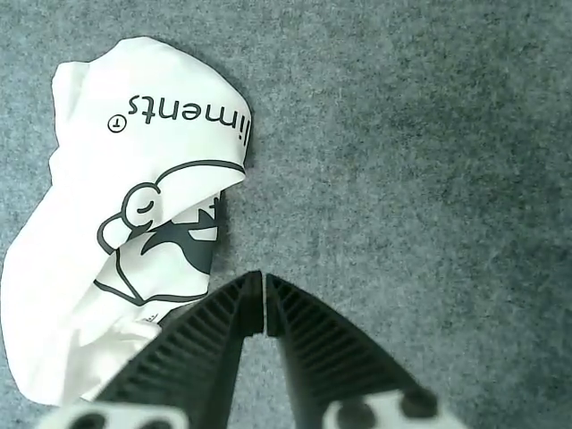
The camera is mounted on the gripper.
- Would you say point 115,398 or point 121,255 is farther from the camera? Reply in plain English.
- Comparing how far point 115,398 and point 121,255 are from the camera, the farther is point 121,255.
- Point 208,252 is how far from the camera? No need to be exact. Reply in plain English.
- Point 208,252 appears at a camera distance of 26 cm.
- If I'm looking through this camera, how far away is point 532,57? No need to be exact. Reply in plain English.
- In this image, the depth of point 532,57 is roughly 24 cm.
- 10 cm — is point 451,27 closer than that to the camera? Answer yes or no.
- No.
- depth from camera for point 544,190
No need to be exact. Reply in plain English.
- In camera coordinates, point 544,190 has a depth of 25 cm.
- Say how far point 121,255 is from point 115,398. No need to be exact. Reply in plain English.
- Straight-line distance, point 121,255 to point 115,398: 17 cm.
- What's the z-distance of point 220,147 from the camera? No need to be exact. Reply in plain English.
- Measured from the camera, point 220,147 is 25 cm away.
